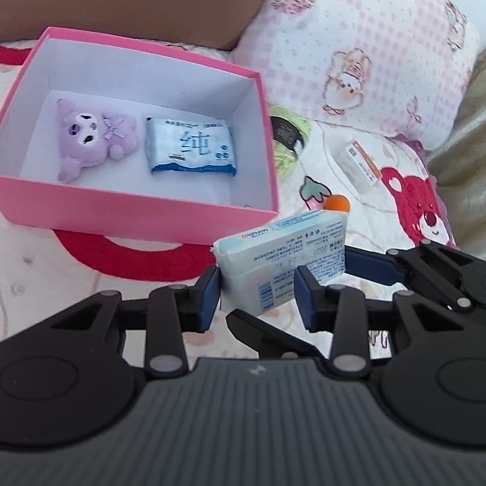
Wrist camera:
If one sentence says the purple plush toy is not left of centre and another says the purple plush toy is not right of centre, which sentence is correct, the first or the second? The second
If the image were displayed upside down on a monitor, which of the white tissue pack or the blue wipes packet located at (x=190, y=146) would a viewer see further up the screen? The white tissue pack
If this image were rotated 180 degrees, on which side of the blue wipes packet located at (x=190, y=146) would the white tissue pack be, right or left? Left
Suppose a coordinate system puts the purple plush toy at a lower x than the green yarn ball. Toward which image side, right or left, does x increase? Right
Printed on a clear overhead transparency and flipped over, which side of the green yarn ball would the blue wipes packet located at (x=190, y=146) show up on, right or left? Right
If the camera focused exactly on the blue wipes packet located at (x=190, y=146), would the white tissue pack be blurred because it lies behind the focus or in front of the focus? In front of the focus
